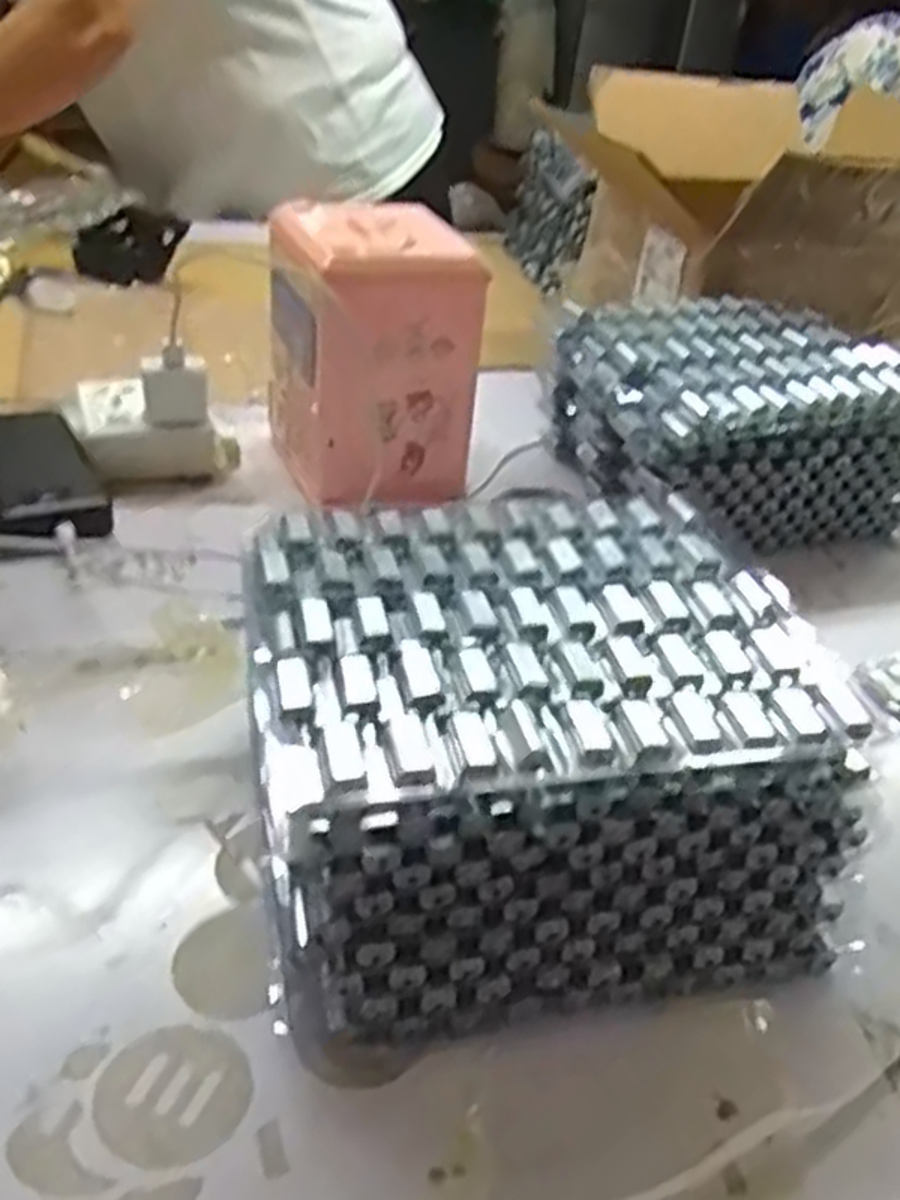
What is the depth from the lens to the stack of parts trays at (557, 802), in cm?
49.0
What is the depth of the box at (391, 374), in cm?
75.2
